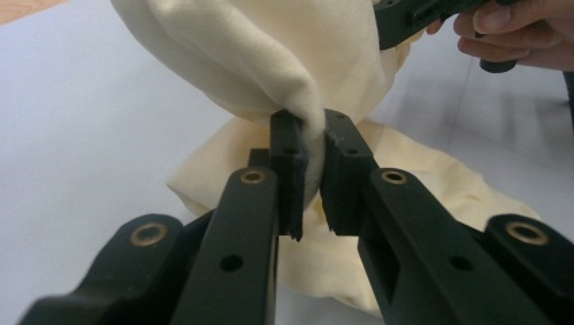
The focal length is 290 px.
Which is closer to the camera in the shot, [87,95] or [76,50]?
[87,95]

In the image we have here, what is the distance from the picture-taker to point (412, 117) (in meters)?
0.265

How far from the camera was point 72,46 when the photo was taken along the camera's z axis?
261mm

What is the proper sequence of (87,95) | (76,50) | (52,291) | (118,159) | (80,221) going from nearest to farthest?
(52,291)
(80,221)
(118,159)
(87,95)
(76,50)

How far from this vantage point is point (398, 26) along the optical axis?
0.144 meters

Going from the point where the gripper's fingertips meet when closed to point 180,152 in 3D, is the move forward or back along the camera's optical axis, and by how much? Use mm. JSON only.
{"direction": "forward", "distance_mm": 102}

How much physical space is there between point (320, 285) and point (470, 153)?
0.612 ft

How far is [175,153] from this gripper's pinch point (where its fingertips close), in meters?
0.131

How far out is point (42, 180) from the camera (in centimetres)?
18.2

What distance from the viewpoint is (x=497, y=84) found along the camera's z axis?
0.313 metres

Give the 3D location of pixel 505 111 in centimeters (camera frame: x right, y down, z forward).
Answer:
(21.7, -5.1, 29.0)

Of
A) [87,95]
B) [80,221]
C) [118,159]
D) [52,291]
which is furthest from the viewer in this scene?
[87,95]

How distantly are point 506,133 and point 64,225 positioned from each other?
354mm

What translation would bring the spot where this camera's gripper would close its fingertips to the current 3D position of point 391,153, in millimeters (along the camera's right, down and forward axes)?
(69, -2, 100)

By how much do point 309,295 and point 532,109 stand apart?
30.2 centimetres

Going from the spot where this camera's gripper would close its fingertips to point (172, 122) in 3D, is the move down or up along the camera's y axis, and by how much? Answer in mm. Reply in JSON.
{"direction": "up", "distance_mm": 26}

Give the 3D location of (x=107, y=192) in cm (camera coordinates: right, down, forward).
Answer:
(-11.3, 1.9, 18.4)

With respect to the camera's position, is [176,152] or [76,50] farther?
[76,50]

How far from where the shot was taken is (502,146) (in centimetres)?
26.0

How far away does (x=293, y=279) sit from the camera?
0.489 ft

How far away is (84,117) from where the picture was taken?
0.216 meters

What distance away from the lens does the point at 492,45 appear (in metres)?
0.204

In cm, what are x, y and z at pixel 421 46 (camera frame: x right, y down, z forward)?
(15.6, -13.5, 33.9)

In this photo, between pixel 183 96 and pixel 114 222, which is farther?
pixel 183 96

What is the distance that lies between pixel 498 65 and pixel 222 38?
237mm

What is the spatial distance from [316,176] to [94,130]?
0.189 meters

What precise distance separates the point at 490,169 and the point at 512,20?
13.0 cm
